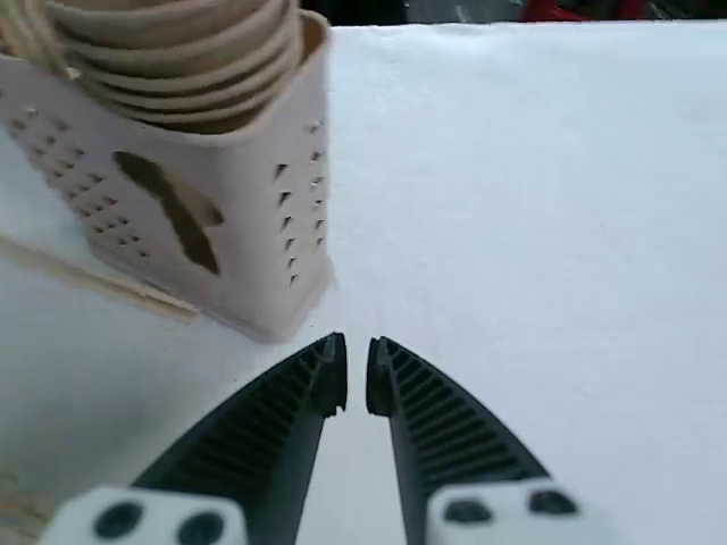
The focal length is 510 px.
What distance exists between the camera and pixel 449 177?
0.364m

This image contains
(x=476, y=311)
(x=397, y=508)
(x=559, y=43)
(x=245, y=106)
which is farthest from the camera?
(x=559, y=43)

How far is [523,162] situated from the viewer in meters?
0.378

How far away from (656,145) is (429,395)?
37.9cm

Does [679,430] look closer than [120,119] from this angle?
No

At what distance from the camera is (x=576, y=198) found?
14.41 inches

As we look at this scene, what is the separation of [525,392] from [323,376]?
0.655ft

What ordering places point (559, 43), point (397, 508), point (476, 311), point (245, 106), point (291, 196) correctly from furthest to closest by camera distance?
1. point (559, 43)
2. point (476, 311)
3. point (397, 508)
4. point (291, 196)
5. point (245, 106)

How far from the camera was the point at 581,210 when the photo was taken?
1.184 feet

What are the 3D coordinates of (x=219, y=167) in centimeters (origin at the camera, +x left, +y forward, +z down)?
(4.9, 16.3, -3.3)

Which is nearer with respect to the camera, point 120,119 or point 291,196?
point 120,119

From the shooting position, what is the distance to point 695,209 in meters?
0.372

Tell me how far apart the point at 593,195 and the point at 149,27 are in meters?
0.322

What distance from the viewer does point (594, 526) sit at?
72mm

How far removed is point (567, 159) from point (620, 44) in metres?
0.162

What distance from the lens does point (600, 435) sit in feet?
0.930

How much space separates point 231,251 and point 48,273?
15.4 centimetres

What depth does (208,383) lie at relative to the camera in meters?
0.274

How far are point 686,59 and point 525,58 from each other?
6.08 inches

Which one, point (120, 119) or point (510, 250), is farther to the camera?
point (510, 250)

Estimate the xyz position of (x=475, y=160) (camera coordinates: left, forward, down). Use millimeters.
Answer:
(-75, 374, -82)

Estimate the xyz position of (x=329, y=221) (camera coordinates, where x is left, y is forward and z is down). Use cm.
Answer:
(2.8, 33.5, -3.3)

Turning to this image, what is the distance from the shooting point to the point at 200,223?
0.668 feet
